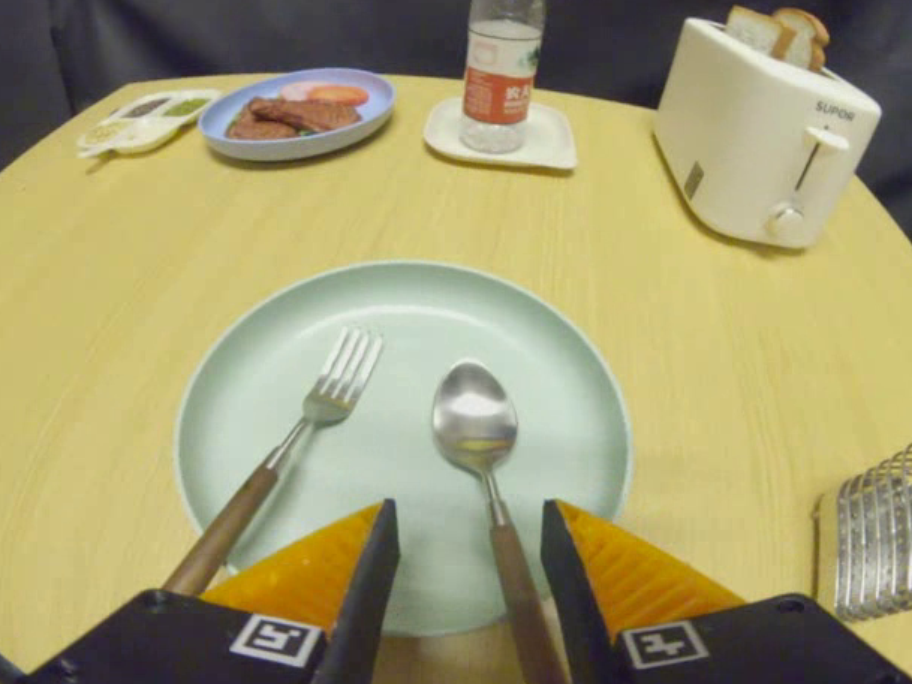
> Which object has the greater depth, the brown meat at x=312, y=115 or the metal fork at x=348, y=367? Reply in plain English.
The brown meat, I'd say.
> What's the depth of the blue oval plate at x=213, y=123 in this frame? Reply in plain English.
About 409 millimetres.
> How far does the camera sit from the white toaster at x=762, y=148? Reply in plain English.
Maybe 288 millimetres.
